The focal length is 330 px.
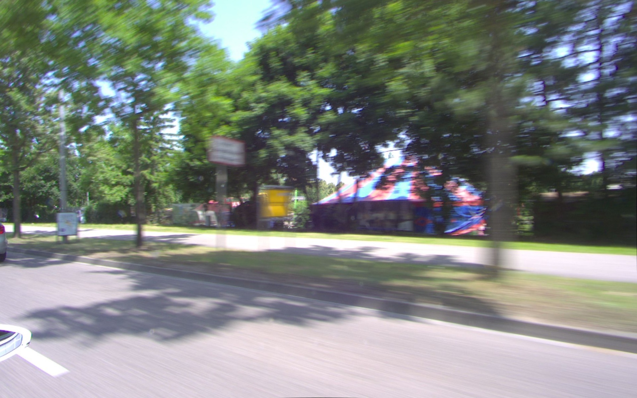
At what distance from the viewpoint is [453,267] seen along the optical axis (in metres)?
6.84

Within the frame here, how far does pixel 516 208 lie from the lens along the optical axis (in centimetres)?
1639

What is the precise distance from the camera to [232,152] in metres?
7.78

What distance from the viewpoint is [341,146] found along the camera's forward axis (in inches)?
628

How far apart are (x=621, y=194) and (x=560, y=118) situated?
14.3 feet

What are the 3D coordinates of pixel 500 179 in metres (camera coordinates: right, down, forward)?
(2.85, -0.39, 5.11)

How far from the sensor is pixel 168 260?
8315 millimetres

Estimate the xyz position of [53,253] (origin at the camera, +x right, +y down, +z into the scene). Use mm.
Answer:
(-8222, 1440, 10108)

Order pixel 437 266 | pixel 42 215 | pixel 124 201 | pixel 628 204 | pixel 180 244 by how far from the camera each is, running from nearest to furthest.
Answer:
pixel 437 266 < pixel 180 244 < pixel 628 204 < pixel 124 201 < pixel 42 215

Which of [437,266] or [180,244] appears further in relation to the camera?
[180,244]

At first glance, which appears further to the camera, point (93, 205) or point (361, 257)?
point (93, 205)

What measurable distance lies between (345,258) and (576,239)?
39.7ft

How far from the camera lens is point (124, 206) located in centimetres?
3179

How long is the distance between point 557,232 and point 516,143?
4.63 metres

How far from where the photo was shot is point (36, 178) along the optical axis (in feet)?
111

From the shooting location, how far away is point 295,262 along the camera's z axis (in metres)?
7.96

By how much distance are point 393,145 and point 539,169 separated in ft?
38.3

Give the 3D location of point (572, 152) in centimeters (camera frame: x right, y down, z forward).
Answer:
(877, -174, 1124)

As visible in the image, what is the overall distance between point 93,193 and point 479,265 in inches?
1321

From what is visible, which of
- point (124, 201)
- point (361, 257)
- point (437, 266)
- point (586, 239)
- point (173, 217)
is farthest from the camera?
point (124, 201)

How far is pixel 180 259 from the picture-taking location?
8415mm

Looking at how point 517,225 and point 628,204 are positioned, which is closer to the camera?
point 628,204

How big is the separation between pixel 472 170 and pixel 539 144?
134 inches
